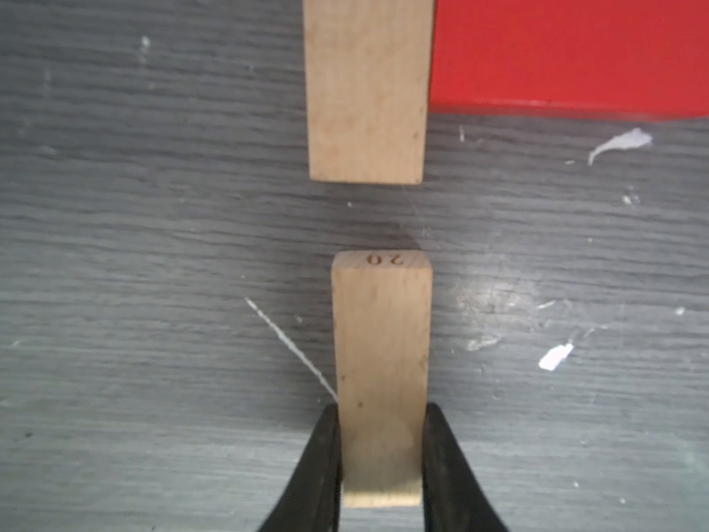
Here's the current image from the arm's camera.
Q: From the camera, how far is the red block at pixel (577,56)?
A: 54 mm
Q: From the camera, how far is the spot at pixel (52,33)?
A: 70 mm
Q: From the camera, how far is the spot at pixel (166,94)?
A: 72 mm
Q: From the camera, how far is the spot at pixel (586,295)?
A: 83 mm
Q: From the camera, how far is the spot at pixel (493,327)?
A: 88 mm
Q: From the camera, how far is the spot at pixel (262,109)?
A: 72 mm
